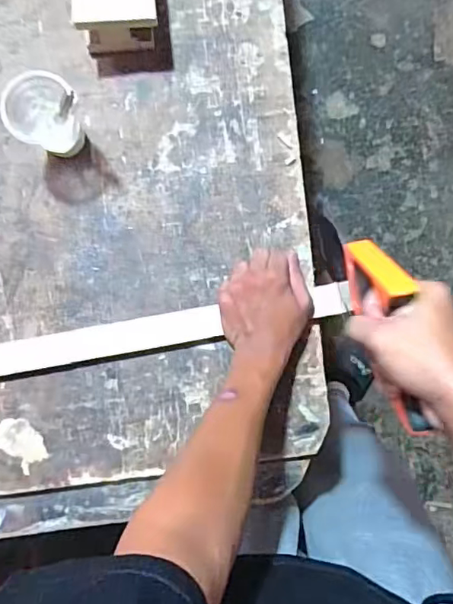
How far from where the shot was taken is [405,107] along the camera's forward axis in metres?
1.367

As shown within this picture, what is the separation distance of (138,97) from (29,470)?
444 mm

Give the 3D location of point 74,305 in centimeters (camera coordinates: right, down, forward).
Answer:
(-17.4, 0.4, 62.1)

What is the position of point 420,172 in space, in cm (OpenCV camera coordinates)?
(50.9, -33.9, 136.8)

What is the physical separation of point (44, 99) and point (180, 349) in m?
0.308

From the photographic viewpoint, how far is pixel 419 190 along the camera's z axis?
53.89 inches

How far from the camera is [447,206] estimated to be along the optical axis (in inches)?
53.88

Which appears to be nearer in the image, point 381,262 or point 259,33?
point 381,262

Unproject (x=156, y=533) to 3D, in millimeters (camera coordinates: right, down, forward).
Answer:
(-43, 143, 331)

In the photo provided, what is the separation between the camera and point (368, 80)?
1.365 metres

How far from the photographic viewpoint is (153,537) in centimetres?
32.7

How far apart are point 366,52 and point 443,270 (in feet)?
1.970

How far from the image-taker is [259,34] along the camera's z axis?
0.629 m

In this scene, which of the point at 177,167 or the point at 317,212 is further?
the point at 317,212

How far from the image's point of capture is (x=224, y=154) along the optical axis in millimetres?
625

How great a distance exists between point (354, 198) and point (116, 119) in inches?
34.70

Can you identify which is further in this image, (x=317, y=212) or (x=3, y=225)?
(x=317, y=212)

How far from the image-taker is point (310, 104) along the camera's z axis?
136.4 cm

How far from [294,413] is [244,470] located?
206mm

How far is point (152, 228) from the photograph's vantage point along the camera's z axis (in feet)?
2.040

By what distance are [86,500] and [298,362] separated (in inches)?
11.72

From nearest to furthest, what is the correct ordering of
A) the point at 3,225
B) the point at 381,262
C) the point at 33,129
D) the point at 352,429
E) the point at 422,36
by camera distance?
the point at 381,262, the point at 33,129, the point at 3,225, the point at 352,429, the point at 422,36

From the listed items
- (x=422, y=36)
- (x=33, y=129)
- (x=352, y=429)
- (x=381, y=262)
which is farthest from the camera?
(x=422, y=36)
